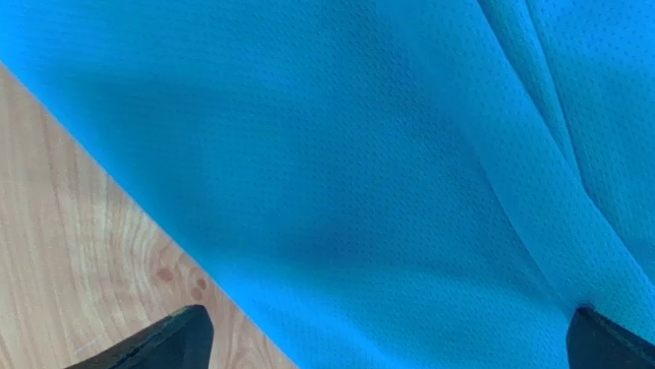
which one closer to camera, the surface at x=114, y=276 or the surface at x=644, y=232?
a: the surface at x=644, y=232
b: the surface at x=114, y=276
a
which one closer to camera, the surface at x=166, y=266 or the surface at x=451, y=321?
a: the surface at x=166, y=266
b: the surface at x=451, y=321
b
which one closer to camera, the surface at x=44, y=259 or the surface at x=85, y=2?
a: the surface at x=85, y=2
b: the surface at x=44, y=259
a
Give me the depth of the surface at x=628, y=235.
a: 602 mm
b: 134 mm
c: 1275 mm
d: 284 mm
b
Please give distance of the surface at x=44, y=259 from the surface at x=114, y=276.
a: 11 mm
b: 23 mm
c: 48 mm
b
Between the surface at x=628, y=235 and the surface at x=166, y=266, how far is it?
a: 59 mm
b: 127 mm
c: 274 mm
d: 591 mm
b
